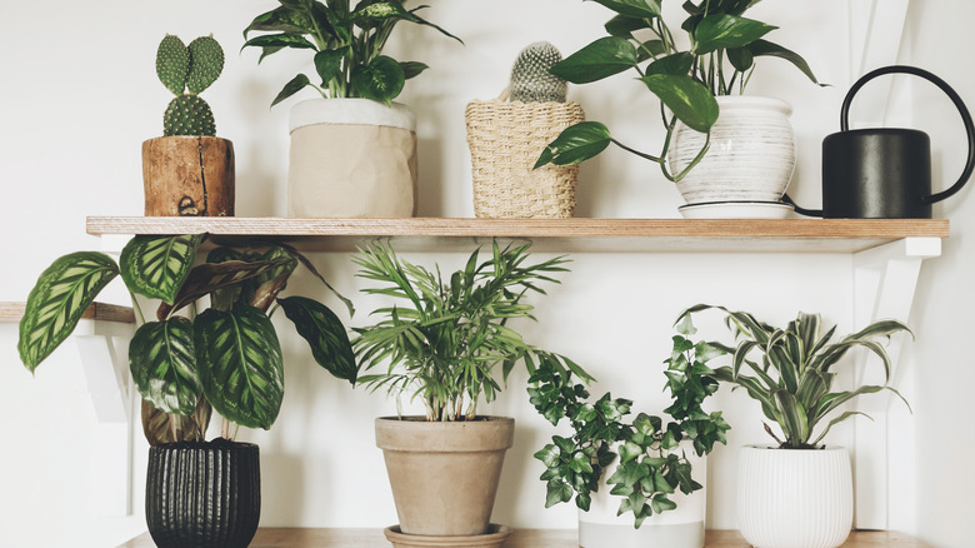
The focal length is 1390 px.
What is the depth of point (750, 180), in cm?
146.4
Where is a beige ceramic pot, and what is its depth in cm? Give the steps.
Location: (444, 472)
Edge pixels: (389, 478), (503, 463)
Apparent size = sqrt((503 - 389)^2 + (478 - 463)^2) = 115 px
Real size ≈ 11.9 cm
Distance from the camera = focal length * real size / apparent size = 1390 * 11.9 / 115 = 143.8 cm
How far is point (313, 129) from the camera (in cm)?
149.2
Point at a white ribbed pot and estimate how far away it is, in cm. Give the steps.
Location: (738, 153)
Edge pixels: (678, 184), (791, 125)
Apparent size = sqrt((791 - 678)^2 + (184 - 125)^2) = 127 px
Real size ≈ 13.5 cm
Distance from the camera = focal length * real size / apparent size = 1390 * 13.5 / 127 = 147.8 cm
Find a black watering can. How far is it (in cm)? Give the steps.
Location: (883, 165)
Edge pixels: (810, 215), (965, 108)
Apparent size = sqrt((965 - 810)^2 + (215 - 108)^2) = 188 px
Real size ≈ 19.9 cm
Distance from the camera = focal length * real size / apparent size = 1390 * 19.9 / 188 = 147.1 cm
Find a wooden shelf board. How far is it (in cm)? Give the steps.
Location: (544, 235)
Edge pixels: (88, 229), (944, 235)
Apparent size = sqrt((944 - 88)^2 + (235 - 229)^2) = 856 px
Real size ≈ 89.0 cm
Distance from the camera = focal length * real size / apparent size = 1390 * 89.0 / 856 = 144.5 cm
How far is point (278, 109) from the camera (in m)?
1.659
